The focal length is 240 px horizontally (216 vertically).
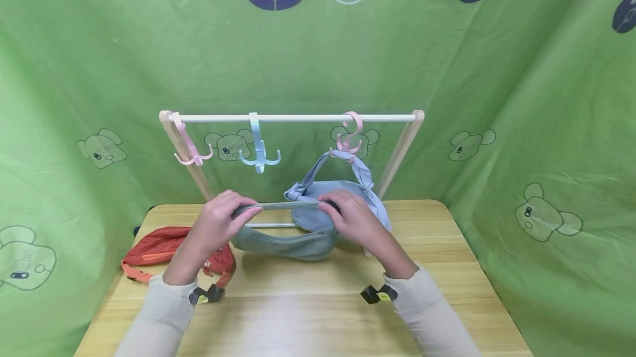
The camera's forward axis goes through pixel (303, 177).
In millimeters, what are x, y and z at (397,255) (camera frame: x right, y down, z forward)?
(150, 138, 382)

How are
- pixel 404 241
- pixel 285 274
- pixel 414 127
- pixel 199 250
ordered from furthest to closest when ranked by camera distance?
1. pixel 404 241
2. pixel 285 274
3. pixel 414 127
4. pixel 199 250

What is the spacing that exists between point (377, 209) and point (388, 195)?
0.279m

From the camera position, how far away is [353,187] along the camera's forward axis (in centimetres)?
57.0

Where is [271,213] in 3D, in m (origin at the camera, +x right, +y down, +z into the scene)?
(-0.105, 0.136, 0.803)

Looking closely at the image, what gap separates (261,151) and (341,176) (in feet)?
1.156

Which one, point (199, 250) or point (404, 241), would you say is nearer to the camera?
point (199, 250)

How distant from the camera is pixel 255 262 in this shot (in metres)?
0.682

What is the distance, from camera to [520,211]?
525 mm

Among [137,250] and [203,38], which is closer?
[203,38]

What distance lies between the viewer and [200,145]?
59.2cm

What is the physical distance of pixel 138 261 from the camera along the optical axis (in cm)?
63.5

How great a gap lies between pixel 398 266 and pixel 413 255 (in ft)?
1.224

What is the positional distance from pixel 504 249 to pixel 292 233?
21.66 inches

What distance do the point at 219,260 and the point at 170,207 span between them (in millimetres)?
291

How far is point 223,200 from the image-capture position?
0.392 metres

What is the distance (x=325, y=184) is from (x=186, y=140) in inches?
13.27

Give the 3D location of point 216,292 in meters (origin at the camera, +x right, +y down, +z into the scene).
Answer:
(-0.148, 0.219, 0.409)

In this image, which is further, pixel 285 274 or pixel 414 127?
pixel 285 274

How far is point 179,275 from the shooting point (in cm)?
36.3

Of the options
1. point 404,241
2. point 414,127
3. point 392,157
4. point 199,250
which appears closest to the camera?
point 199,250

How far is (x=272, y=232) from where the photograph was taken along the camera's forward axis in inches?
29.10

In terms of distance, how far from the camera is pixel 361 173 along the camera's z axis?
0.493 meters
